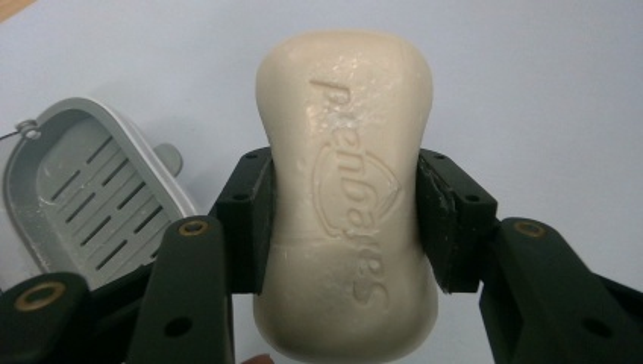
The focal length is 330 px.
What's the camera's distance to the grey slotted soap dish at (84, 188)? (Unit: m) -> 0.180 m
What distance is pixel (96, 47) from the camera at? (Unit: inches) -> 9.0 in
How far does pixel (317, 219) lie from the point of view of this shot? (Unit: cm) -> 9.0 cm
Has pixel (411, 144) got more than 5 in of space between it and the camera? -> no
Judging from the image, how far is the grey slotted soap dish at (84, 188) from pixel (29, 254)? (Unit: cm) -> 4.0 cm
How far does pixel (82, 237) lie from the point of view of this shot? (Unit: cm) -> 18.0 cm
